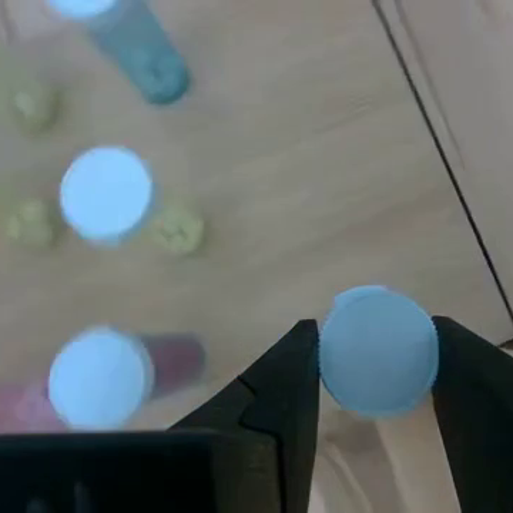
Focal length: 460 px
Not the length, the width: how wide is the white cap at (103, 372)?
That'd be about 2.8cm.
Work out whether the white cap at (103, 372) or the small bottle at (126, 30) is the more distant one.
The small bottle is further away.
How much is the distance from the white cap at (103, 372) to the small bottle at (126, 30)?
Straight line: 10.8cm.
